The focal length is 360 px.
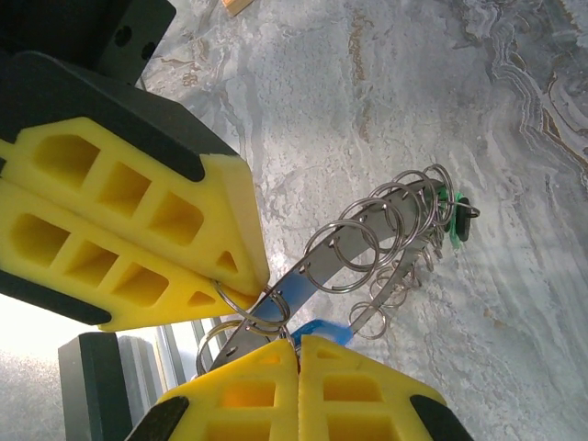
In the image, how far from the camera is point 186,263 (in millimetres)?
84

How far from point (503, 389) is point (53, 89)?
0.760 feet

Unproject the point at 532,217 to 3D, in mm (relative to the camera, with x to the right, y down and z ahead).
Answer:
(137, -2, 206)

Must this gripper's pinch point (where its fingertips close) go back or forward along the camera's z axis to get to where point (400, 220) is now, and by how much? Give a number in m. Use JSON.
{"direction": "forward", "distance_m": 0.028}

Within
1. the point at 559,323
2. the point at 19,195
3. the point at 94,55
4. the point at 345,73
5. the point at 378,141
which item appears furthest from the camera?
the point at 345,73

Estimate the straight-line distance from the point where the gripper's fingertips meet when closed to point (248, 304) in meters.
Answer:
0.019

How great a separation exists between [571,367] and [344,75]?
0.793ft

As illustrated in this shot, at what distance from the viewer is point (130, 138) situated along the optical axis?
2.84 inches

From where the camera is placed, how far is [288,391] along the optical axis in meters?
0.065

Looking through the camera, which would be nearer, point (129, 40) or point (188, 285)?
point (188, 285)

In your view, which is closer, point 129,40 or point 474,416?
point 129,40

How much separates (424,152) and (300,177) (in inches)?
3.65

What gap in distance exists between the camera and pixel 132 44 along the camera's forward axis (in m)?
0.109

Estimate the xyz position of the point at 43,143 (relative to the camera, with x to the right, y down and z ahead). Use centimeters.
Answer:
(-5.0, -1.5, 7.0)

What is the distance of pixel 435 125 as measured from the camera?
24.5 centimetres

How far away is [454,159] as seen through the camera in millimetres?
234

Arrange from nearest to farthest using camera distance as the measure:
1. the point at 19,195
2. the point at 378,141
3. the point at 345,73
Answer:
the point at 19,195 < the point at 378,141 < the point at 345,73

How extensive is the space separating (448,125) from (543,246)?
9.6 cm

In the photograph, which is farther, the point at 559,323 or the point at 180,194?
the point at 559,323

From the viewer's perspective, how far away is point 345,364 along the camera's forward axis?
0.075 metres

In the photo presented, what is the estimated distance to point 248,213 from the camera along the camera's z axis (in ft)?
0.311

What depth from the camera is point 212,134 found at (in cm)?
10.8

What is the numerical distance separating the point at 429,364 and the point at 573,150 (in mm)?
150

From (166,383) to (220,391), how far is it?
0.256 meters

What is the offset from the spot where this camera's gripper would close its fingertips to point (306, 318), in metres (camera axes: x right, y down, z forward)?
(0.007, 0.032, 0.156)

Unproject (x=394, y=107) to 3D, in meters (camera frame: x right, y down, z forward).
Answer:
(0.073, -0.083, 0.262)

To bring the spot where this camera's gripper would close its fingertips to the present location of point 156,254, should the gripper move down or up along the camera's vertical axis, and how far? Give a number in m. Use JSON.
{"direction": "up", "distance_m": 0.028}
